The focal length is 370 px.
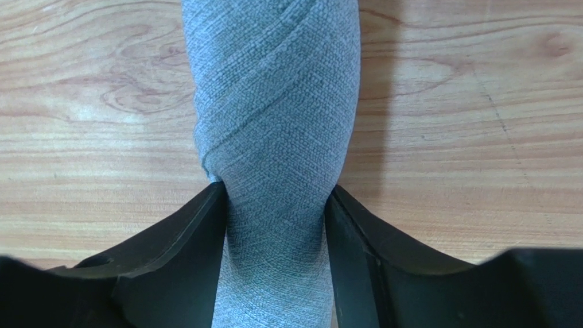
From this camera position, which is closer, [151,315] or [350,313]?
[151,315]

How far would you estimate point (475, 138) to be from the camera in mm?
136

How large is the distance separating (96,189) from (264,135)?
96 millimetres

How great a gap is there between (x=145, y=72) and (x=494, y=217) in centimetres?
14.9

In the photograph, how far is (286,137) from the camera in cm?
11.6

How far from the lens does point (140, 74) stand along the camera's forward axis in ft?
0.442

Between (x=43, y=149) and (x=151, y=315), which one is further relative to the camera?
(x=43, y=149)

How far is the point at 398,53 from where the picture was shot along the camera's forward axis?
0.124 meters

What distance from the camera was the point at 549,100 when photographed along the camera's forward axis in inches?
5.01

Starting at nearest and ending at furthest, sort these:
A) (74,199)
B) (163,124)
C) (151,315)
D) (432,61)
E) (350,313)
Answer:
(151,315), (350,313), (432,61), (163,124), (74,199)

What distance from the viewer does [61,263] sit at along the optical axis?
19.0cm

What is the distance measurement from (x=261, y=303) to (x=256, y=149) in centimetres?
6.3

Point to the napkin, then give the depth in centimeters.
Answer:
(279, 98), 11.1 centimeters

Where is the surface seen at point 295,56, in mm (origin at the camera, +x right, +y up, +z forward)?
(1, 31, 106)

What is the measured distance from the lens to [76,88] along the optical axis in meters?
0.139

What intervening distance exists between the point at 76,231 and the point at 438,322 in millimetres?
178

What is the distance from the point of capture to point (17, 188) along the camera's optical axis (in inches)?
6.60

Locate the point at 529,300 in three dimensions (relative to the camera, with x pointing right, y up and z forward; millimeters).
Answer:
(21, -12, 35)
